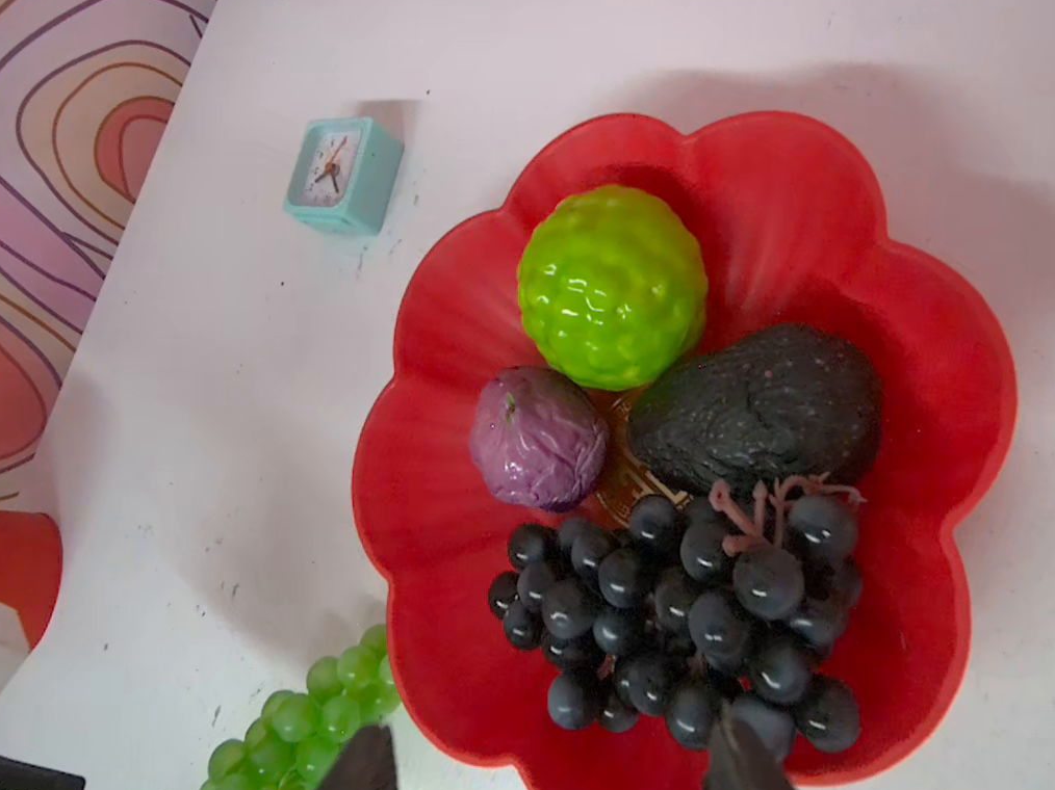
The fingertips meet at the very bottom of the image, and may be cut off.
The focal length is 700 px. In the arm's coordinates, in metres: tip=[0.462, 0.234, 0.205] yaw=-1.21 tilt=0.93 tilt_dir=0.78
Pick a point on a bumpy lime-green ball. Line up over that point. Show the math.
Bumpy lime-green ball: pixel (614, 279)
Where the gripper would land: (778, 704)
Gap right in the image ≈ -0.045 m
Gap up in the image ≈ 0.135 m
Image right, in the arm's axes = (cos(yaw), sin(yaw)) = (cos(-1.21), sin(-1.21)) = (0.353, -0.936)
Image up, in the arm's axes = (-sin(yaw), cos(yaw)) = (0.936, 0.353)
Move = gap right · image right + gap up · image up = -0.045 · (0.353, -0.936) + 0.135 · (0.936, 0.353) = (0.110, 0.090) m
Goal = tip + move = (0.462, 0.234) + (0.110, 0.090) = (0.572, 0.324) m
Length of the move = √(0.110² + 0.090²) = 0.142 m
Lined up before the move (within 0.02 m)? 0.142 ≥ 0.02, so no
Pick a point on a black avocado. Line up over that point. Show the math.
Black avocado: pixel (767, 409)
Where the gripper would land: (778, 704)
Gap right in the image ≈ 0.003 m
Gap up in the image ≈ 0.084 m
Image right, in the arm's axes = (cos(yaw), sin(yaw)) = (cos(-1.21), sin(-1.21)) = (0.353, -0.936)
Image up, in the arm's axes = (-sin(yaw), cos(yaw)) = (0.936, 0.353)
Move = gap right · image right + gap up · image up = 0.003 · (0.353, -0.936) + 0.084 · (0.936, 0.353) = (0.080, 0.027) m
Goal = tip + move = (0.462, 0.234) + (0.080, 0.027) = (0.542, 0.261) m
Length of the move = √(0.080² + 0.027²) = 0.084 m
Lined up before the move (within 0.02 m)? 0.084 ≥ 0.02, so no
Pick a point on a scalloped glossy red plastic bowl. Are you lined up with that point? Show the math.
Scalloped glossy red plastic bowl: pixel (767, 184)
Where the gripper would land: (778, 704)
Gap right in the image ≈ 0.008 m
Gap up in the image ≈ 0.172 m
Image right, in the arm's axes = (cos(yaw), sin(yaw)) = (cos(-1.21), sin(-1.21)) = (0.353, -0.936)
Image up, in the arm's axes = (-sin(yaw), cos(yaw)) = (0.936, 0.353)
Move = gap right · image right + gap up · image up = 0.008 · (0.353, -0.936) + 0.172 · (0.936, 0.353) = (0.164, 0.053) m
Goal = tip + move = (0.462, 0.234) + (0.164, 0.053) = (0.626, 0.287) m
Length of the move = √(0.164² + 0.053²) = 0.172 m
Lined up (within 0.02 m)? 0.172 ≥ 0.02, so no
